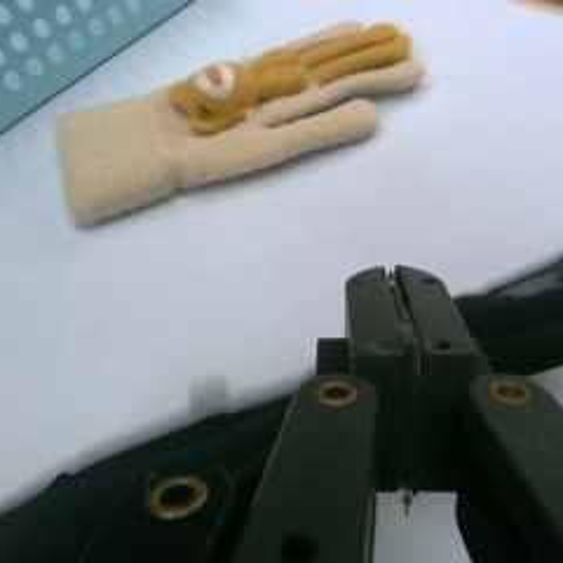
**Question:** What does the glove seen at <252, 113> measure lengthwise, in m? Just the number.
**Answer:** 0.197

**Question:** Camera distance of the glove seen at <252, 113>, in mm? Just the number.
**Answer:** 270

